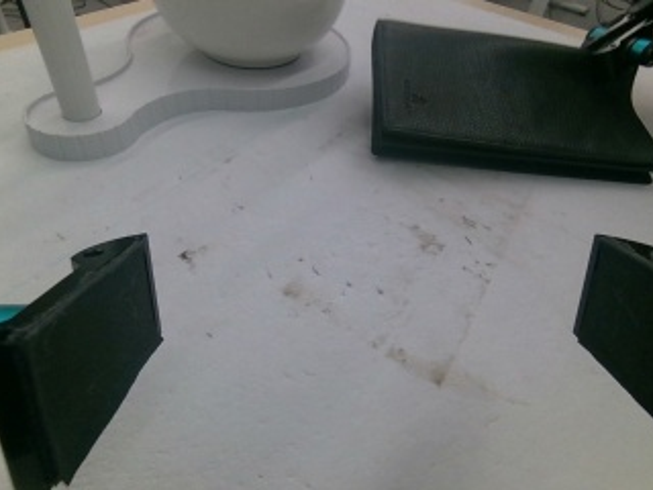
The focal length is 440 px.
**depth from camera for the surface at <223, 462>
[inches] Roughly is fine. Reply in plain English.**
The camera sees the surface at <223, 462> at a depth of 5 inches.

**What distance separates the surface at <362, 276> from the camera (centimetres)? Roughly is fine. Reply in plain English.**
Measured from the camera, the surface at <362, 276> is 20 centimetres away.

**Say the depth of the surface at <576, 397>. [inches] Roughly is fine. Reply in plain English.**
The camera sees the surface at <576, 397> at a depth of 7 inches.

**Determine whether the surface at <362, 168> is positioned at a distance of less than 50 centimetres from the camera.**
Yep

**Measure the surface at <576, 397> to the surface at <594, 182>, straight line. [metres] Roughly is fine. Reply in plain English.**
The estimated distance from the surface at <594, 182> to the surface at <576, 397> is 0.17 metres.

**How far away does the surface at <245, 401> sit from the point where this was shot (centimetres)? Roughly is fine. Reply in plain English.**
The z-distance from the camera to the surface at <245, 401> is 15 centimetres.

